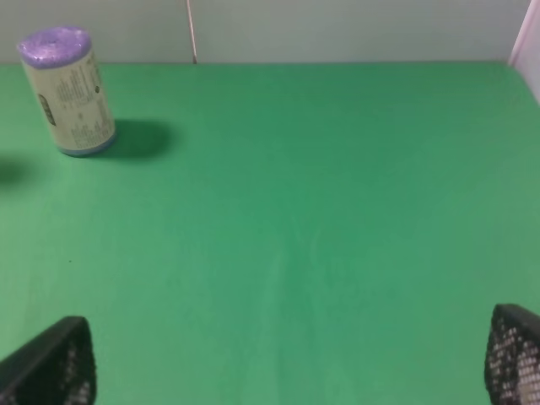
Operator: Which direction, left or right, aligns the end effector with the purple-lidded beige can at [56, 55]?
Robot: left
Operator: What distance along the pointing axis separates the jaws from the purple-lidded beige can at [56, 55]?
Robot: approx. 35.3 cm
